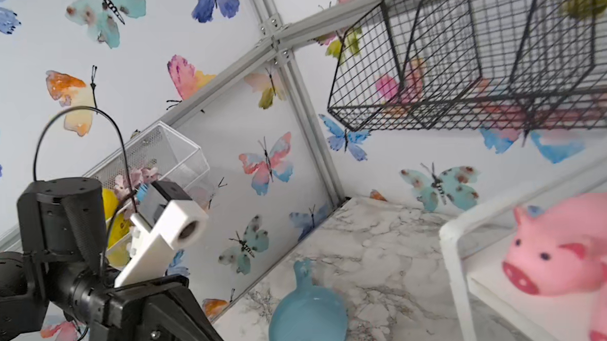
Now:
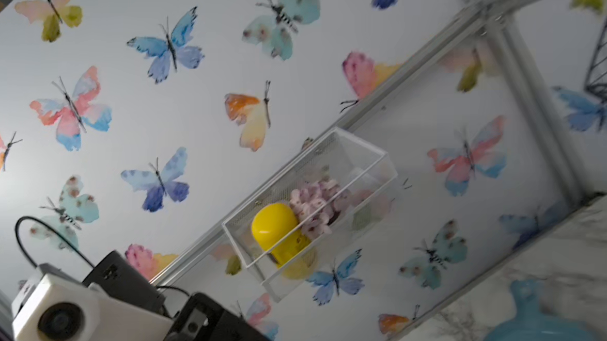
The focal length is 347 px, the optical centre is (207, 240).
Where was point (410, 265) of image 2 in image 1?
[227, 254]
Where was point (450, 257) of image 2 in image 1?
[257, 247]
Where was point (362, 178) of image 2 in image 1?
[180, 168]
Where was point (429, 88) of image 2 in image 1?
[237, 101]
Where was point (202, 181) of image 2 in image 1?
[18, 163]
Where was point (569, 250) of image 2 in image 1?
[329, 238]
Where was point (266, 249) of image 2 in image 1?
hidden
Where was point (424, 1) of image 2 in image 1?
[233, 24]
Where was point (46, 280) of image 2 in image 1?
moved
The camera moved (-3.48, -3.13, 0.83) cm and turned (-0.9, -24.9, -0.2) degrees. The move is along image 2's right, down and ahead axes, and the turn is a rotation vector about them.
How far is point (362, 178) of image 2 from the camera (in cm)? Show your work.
In image 1: (180, 168)
Lens distortion: small
Corrected for the turn = (180, 168) rotated by (0.9, 24.9, 0.2) degrees = (337, 158)
Shift in x = 337 − 362 = -25 px
Pixels from centre = 337 − 207 = 130 px
Depth = (focal length × move right − pixels from centre × move ahead) ÷ shift = (347 × (-3.48) − 130 × 0.83) ÷ (-25) = (-1207.56 − 107.9) ÷ (-25) = -1315.46 ÷ (-25) = 52.6 cm
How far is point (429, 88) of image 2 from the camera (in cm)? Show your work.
In image 1: (237, 101)
Lens distortion: small, but non-square pixels can throw off triangulation
Depth ≈ 65.1 cm
